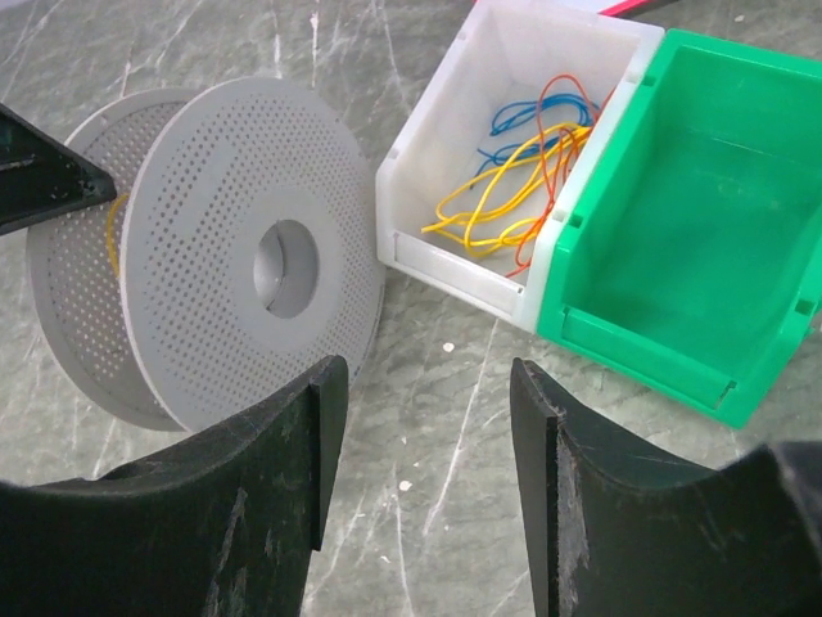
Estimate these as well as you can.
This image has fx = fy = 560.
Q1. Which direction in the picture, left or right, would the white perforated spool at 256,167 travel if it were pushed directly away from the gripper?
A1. left

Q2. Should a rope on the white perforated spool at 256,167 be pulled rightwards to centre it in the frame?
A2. yes

